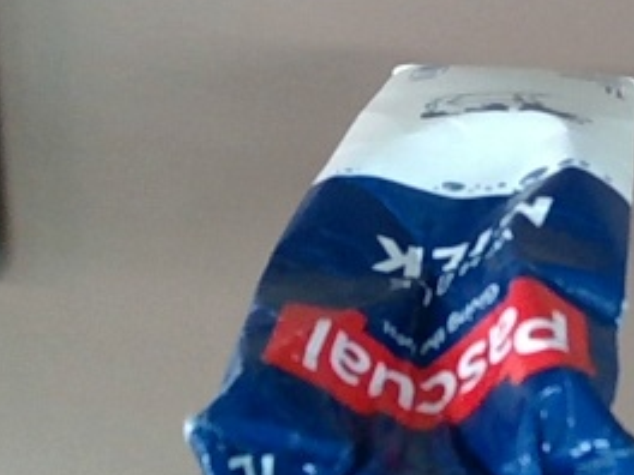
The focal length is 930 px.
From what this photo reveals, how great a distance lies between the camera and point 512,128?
0.17 metres

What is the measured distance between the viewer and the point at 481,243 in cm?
13.5

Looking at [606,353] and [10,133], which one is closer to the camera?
[606,353]

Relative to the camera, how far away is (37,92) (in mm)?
543

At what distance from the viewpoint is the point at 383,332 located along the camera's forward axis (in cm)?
12.3

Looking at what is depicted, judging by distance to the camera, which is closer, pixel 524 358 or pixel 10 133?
pixel 524 358

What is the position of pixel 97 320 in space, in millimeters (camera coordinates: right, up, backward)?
(-127, -48, -591)

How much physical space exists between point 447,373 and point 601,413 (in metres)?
0.02

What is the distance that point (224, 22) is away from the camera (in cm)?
48.4

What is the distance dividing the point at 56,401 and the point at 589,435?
56.3cm

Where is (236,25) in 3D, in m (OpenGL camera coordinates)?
(-0.040, 0.109, -0.482)

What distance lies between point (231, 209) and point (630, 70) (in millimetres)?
229

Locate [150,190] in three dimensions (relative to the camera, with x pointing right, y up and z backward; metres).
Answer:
(-0.090, 0.027, -0.541)

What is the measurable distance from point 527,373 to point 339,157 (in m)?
0.07

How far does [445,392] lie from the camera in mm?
118

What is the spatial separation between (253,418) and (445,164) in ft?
0.21

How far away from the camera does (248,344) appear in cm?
12.1

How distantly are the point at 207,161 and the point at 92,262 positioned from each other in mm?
105

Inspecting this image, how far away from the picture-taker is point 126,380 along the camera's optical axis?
0.60 m

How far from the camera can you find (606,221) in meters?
0.14
